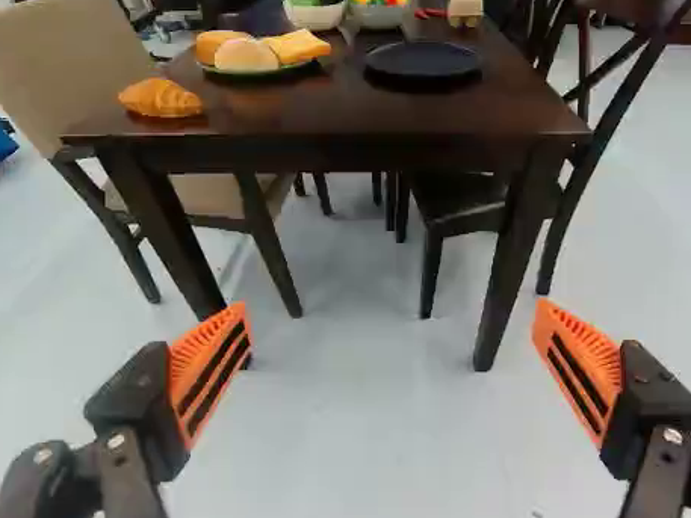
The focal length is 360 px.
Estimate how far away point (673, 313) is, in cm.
114.0
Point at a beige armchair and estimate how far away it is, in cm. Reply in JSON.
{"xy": [53, 58], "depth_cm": 77.1}
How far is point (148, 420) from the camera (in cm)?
10.8
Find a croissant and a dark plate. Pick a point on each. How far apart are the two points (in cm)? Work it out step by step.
Croissant: pixel (151, 97), depth ≈ 55.0 cm
Dark plate: pixel (402, 65), depth ≈ 74.3 cm
Offset in the image plane ≈ 41.6 cm
Depth offset = 74.3 − 55.0 = 19.3 cm
Straight-line distance = √(offset in the image plane² + depth offset²) = √(41.6² + 19.3²) = 45.9 cm
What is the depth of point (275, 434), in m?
0.888
